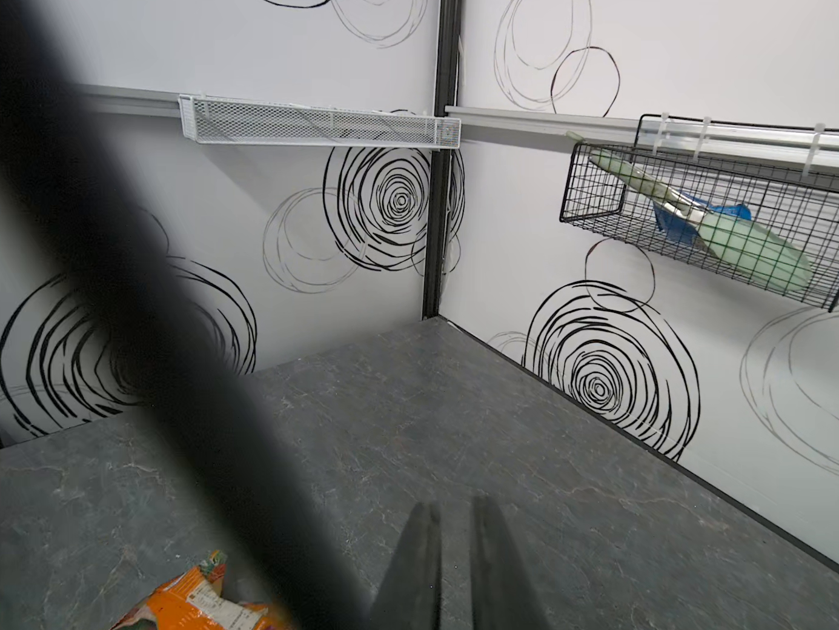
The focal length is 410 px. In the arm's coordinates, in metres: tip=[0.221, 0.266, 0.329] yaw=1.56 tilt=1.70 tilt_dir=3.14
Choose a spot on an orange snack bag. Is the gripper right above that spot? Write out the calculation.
Orange snack bag: at (181, 619)
Spot straight below the gripper: below the picture
Gap right in the picture: about -0.184 m
Gap up in the picture: about 0.145 m
Picture right, in the arm's axes = (cos(yaw), sin(yaw)) = (cos(1.56), sin(1.56)) = (0.011, 1.000)
Picture up, in the arm's axes = (-sin(yaw), cos(yaw)) = (-1.000, 0.011)
Move = gap right * picture right + gap up * picture up = -0.184 * (0.011, 1.000) + 0.145 * (-1.000, 0.011) = (-0.147, -0.182) m
Target = tip + move = (0.221, 0.266) + (-0.147, -0.182) = (0.074, 0.084) m
Length of the move = sqrt((-0.147)^2 + (-0.182)^2) = 0.234 m
Lined up (within 0.02 m)? 0.234 >= 0.02, so no
